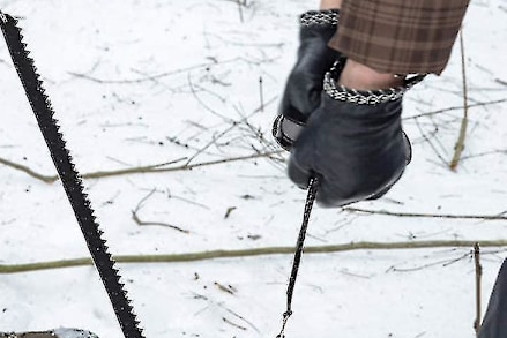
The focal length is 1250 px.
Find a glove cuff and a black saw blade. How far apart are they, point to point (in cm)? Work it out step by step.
Glove cuff: pixel (364, 94), depth ≈ 114.1 cm
Black saw blade: pixel (109, 269), depth ≈ 121.5 cm
Difference in the image plane ≈ 28.5 cm
Depth difference = 121.5 - 114.1 = 7.4 cm
Straight-line distance = √(difference in the image plane² + depth difference²) = √(28.5² + 7.4²) = 29.4 cm
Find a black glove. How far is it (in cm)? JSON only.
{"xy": [351, 143], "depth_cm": 116.6}
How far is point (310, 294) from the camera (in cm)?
189.9
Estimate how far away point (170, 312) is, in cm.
186.6
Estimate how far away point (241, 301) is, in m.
1.88
